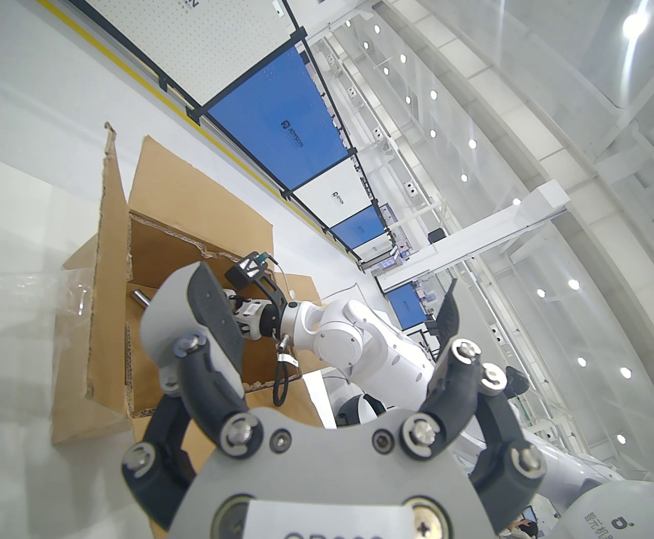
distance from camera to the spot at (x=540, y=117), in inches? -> Looking through the camera, the spot at (x=540, y=117) is about 244.0 inches away.
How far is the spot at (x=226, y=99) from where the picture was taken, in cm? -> The depth of the spot at (x=226, y=99) is 203.4 centimeters.
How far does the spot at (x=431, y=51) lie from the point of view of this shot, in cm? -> The distance between the lens and the spot at (x=431, y=51) is 746.8 centimeters.
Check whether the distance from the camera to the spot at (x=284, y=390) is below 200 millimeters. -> no
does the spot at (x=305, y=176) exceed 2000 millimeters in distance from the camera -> yes
